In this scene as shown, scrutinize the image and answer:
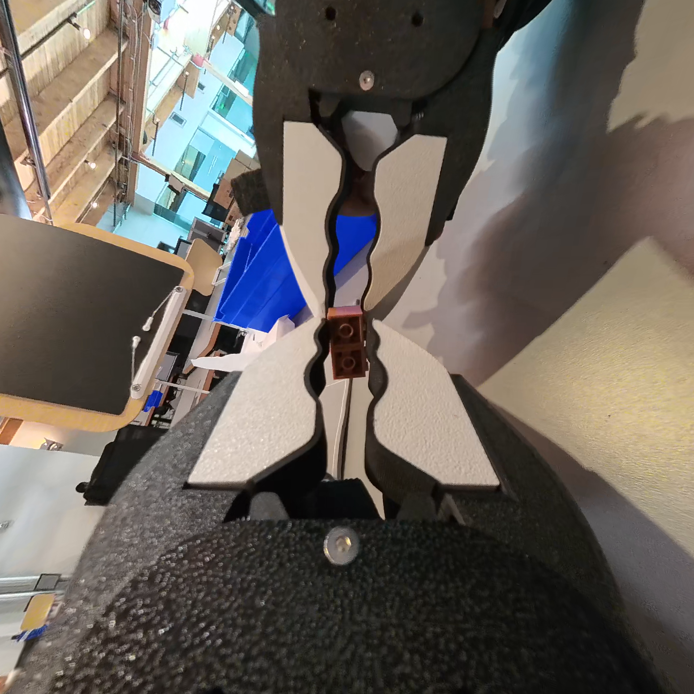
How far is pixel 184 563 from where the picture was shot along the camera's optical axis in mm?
47

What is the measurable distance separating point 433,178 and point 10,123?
19.256ft

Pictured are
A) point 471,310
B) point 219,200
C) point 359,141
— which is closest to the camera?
point 359,141

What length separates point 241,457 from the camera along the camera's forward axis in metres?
0.07

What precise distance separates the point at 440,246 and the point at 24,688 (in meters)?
0.27

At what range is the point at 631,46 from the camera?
0.564 ft

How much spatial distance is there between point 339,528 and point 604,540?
124mm

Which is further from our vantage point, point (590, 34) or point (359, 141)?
point (590, 34)

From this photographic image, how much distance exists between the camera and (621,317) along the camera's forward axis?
5.17 inches

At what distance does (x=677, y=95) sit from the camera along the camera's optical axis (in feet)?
0.47

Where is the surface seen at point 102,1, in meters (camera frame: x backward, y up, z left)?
(-4.168, 4.945, 3.506)

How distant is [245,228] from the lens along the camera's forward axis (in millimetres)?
2312

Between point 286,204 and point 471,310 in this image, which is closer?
point 286,204

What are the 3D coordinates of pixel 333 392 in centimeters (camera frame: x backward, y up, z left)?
(-29.5, -4.6, 1.4)

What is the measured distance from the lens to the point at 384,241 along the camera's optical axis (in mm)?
132

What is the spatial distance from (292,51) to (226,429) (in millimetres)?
134

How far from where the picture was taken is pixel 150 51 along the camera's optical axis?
14.888 ft

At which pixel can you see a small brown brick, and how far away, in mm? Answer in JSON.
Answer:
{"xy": [347, 349], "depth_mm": 134}
